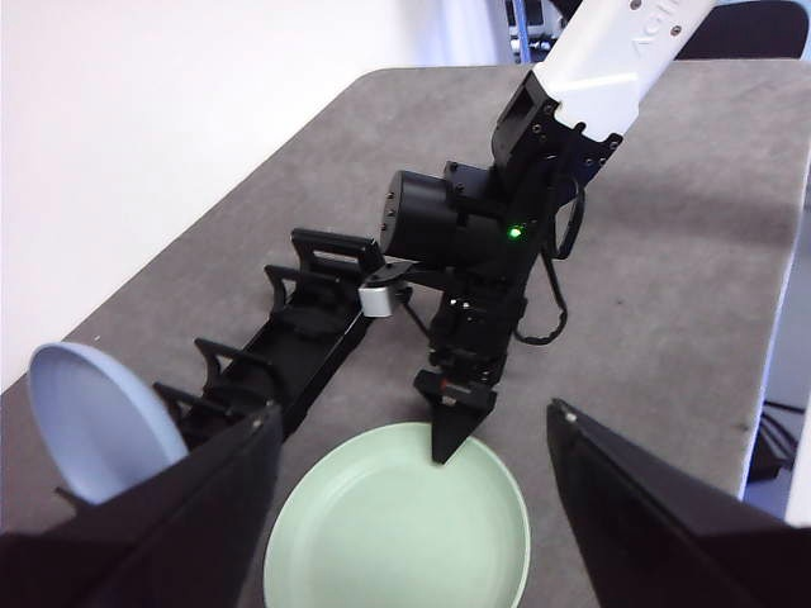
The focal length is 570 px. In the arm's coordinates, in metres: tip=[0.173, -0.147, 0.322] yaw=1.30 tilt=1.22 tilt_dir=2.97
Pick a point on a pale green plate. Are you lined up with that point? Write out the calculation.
Pale green plate: pixel (382, 533)
Going straight down, the gripper lands: below the image
Error right in the image: about -0.116 m
Error up in the image: about 0.138 m
Image right, in the arm's axes = (cos(yaw), sin(yaw)) = (cos(1.30), sin(1.30)) = (0.267, 0.964)
Image up, in the arm's axes = (-sin(yaw), cos(yaw)) = (-0.964, 0.267)
Move = error right * image right + error up * image up = -0.116 * (0.267, 0.964) + 0.138 * (-0.964, 0.267) = (-0.164, -0.075) m
Goal = tip + move = (0.173, -0.147) + (-0.164, -0.075) = (0.009, -0.222) m
Length of the move = sqrt((-0.164)^2 + (-0.075)^2) = 0.180 m
Lined up (within 0.02 m)? 0.180 >= 0.02, so no
